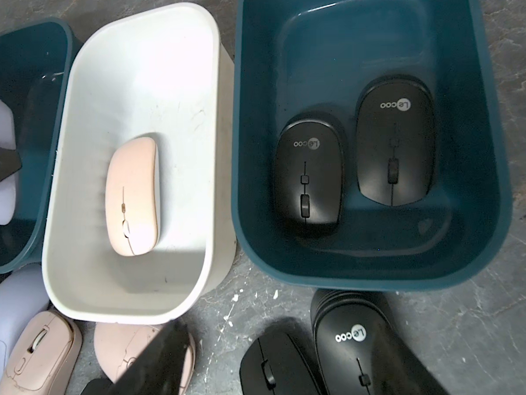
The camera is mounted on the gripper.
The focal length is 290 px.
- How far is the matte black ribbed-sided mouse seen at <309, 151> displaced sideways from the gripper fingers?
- right by 2.0 centimetres
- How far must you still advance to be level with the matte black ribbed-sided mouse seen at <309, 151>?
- about 14.7 centimetres
